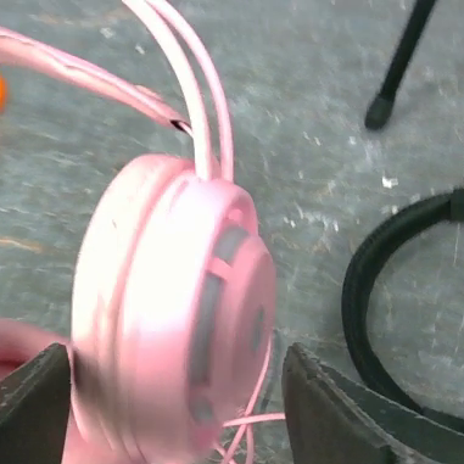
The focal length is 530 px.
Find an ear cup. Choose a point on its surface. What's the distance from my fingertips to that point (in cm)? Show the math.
Where the fingertips would meet: pixel (176, 353), depth ≈ 15.0 cm
Ear cup: pixel (140, 183), depth ≈ 15.8 cm
Forward = object depth − fingertip depth = 15.8 − 15.0 = 0.8 cm
Right of the fingertips ≈ -1.1 cm
Down from the fingertips ≈ -5.0 cm
Distance = √(forward² + right² + down²) = √(0.8² + (-1.1)² + (-5.0)²) = 5.2 cm
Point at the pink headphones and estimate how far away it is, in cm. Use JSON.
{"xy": [172, 309], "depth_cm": 14.2}
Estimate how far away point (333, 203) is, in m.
0.389
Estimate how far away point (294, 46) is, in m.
0.454
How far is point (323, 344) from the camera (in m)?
0.352
